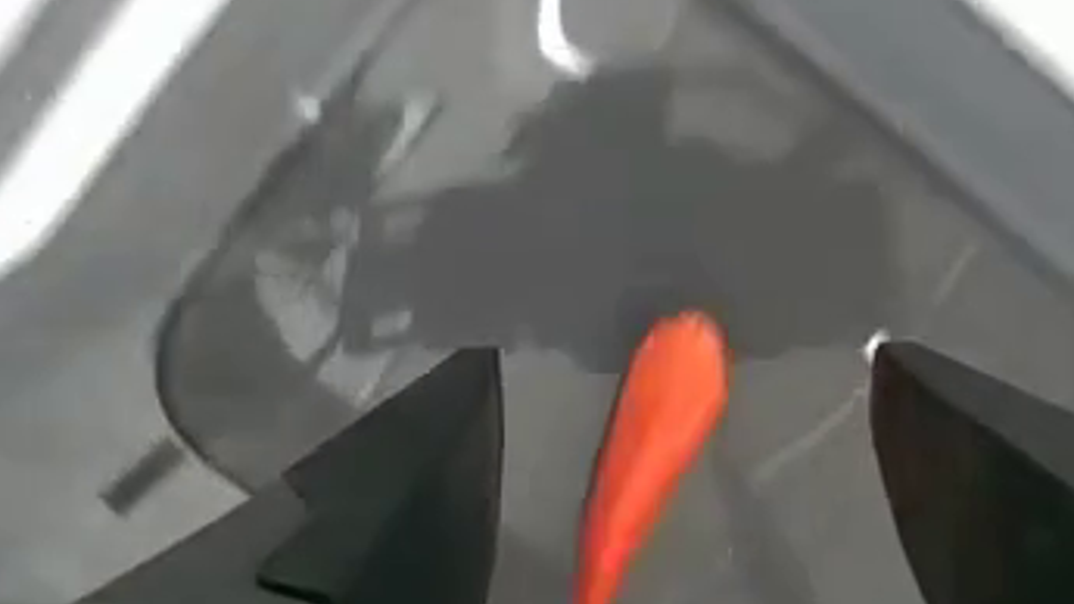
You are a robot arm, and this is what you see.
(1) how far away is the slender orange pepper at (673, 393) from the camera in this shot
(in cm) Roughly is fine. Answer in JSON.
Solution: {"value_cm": 17}
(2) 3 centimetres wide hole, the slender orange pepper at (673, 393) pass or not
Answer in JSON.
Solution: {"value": true}
